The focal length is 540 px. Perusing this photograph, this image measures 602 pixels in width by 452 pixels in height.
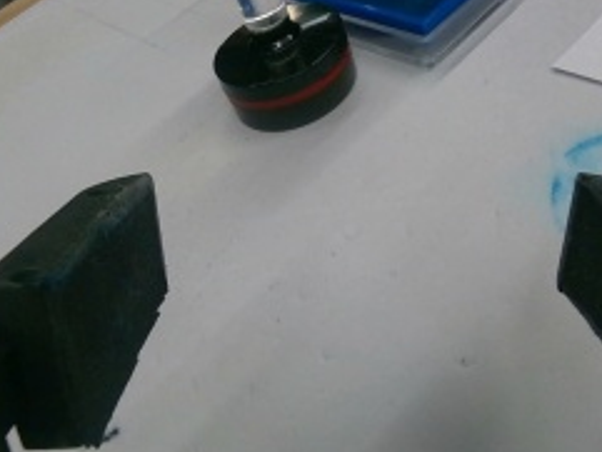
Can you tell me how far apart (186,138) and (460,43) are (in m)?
0.116

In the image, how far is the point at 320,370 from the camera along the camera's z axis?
0.142 m

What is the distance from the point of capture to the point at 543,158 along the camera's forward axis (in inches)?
6.34

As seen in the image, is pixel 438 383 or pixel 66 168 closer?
pixel 438 383

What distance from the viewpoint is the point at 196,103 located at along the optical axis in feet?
0.794

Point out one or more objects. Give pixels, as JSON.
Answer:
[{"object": "red band", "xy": [288, 101]}]

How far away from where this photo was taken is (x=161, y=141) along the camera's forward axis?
0.233 meters

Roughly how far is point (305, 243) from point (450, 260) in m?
0.046

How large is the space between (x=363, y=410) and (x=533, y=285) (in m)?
0.054

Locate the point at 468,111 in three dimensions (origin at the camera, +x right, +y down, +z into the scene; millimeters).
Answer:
(58, -40, 184)

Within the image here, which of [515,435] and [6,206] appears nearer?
[515,435]

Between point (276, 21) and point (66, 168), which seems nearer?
point (276, 21)

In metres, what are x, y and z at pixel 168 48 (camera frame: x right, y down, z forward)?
(-0.067, -0.090, 0.283)

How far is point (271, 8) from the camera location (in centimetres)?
19.2

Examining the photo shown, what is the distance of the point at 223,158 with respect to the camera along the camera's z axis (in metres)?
0.212

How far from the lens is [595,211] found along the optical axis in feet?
0.299

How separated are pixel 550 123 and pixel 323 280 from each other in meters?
0.088

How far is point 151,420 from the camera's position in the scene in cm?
15.0
